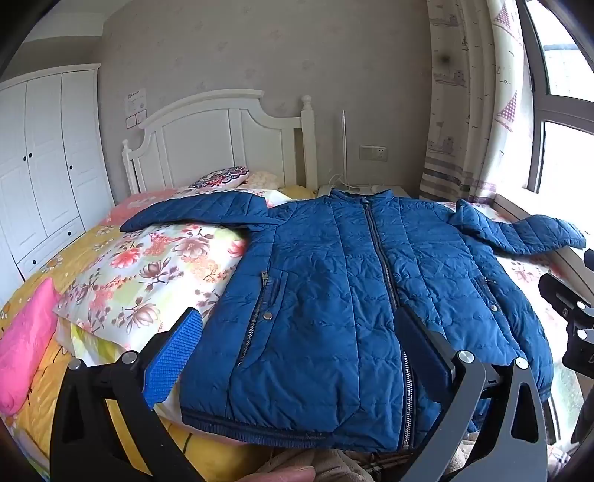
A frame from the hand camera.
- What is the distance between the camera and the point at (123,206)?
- 124.8 cm
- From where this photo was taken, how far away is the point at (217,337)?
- 26.4 cm
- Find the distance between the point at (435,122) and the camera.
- 86.3 cm
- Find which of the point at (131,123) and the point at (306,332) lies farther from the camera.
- The point at (131,123)
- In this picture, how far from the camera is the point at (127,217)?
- 111.7 cm
